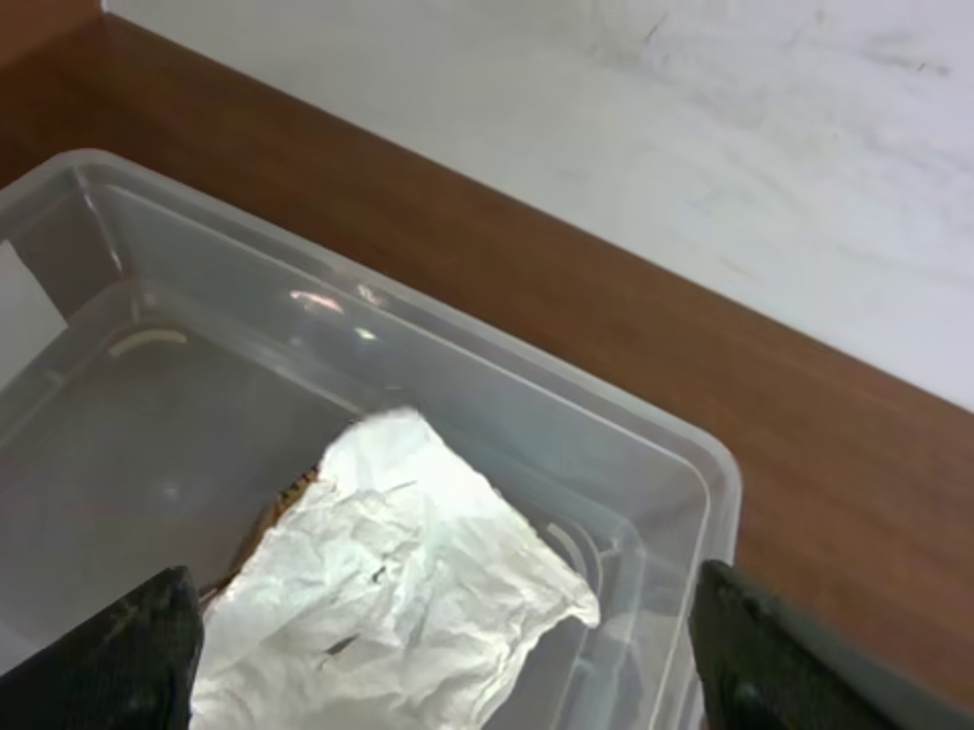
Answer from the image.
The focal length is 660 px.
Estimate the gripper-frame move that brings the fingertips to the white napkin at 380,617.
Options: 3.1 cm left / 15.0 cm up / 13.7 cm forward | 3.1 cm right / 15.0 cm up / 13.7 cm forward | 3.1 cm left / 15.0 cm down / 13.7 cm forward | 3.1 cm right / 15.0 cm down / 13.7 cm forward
3.1 cm left / 15.0 cm down / 13.7 cm forward
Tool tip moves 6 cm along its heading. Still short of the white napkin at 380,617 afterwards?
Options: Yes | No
Yes
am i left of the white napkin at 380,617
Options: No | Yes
No
